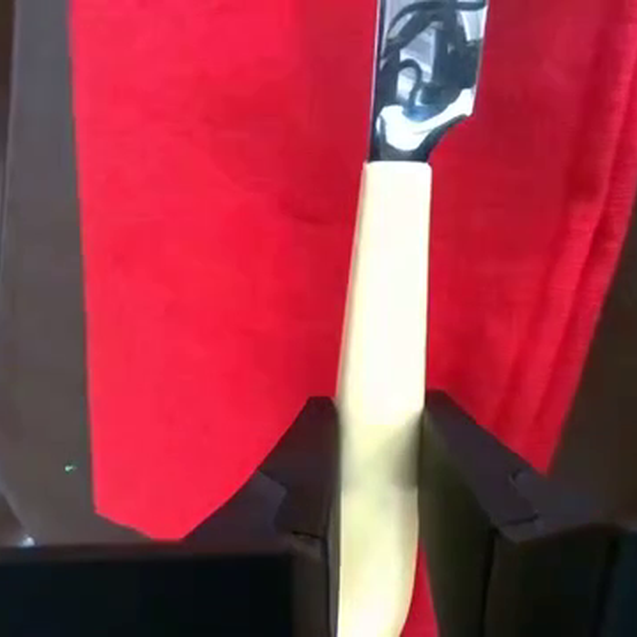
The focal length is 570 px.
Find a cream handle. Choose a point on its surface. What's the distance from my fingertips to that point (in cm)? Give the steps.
Where the fingertips would meet: pixel (371, 417), depth ≈ 10.9 cm
Cream handle: pixel (386, 301), depth ≈ 9.6 cm
Ahead = object depth - fingertip depth = 9.6 - 10.9 = -1.3 cm
Right of the fingertips ≈ 0.1 cm
Down from the fingertips ≈ -2.2 cm
Distance = √(ahead² + right² + down²) = √((-1.3)² + 0.1² + (-2.2)²) = 2.6 cm
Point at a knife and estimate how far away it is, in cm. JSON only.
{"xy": [430, 29], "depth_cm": 9.0}
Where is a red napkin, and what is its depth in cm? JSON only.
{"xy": [222, 85], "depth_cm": 11.6}
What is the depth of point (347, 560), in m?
0.096
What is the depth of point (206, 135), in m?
0.121
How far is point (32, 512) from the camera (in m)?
0.194
